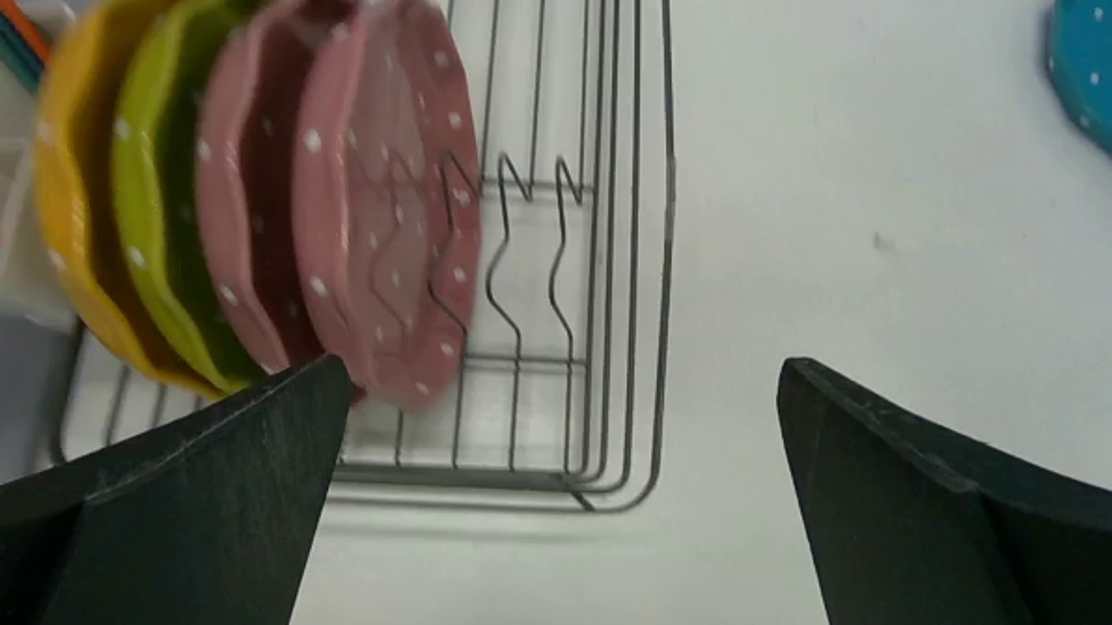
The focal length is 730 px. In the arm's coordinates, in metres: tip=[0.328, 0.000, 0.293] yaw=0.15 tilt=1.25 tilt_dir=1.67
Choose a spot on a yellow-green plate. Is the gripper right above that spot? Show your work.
Yellow-green plate: at (159, 183)
Where the gripper would land: (513, 495)
Gap right in the picture ~ -0.133 m
Gap up in the picture ~ 0.086 m
Picture right, in the arm's axes = (cos(yaw), sin(yaw)) = (cos(0.15), sin(0.15)) = (0.989, 0.149)
Picture up, in the arm's axes = (-sin(yaw), cos(yaw)) = (-0.149, 0.989)
Move = gap right * picture right + gap up * picture up = -0.133 * (0.989, 0.149) + 0.086 * (-0.149, 0.989) = (-0.144, 0.065) m
Target = tip + move = (0.328, 0.000) + (-0.144, 0.065) = (0.184, 0.065) m
Distance to move = sqrt((-0.144)**2 + 0.065**2) = 0.158 m
Lined up (within 0.02 m)? 0.158 >= 0.02, so no
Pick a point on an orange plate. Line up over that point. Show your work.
Orange plate: at (75, 148)
Where the gripper would land: (513, 495)
Gap right in the picture ~ -0.161 m
Gap up in the picture ~ 0.095 m
Picture right, in the arm's axes = (cos(yaw), sin(yaw)) = (cos(0.15), sin(0.15)) = (0.989, 0.149)
Picture up, in the arm's axes = (-sin(yaw), cos(yaw)) = (-0.149, 0.989)
Move = gap right * picture right + gap up * picture up = -0.161 * (0.989, 0.149) + 0.095 * (-0.149, 0.989) = (-0.173, 0.070) m
Target = tip + move = (0.328, 0.000) + (-0.173, 0.070) = (0.155, 0.070) m
Distance to move = sqrt((-0.173)**2 + 0.070**2) = 0.187 m
Lined up before the move (within 0.02 m)? 0.187 >= 0.02, so no
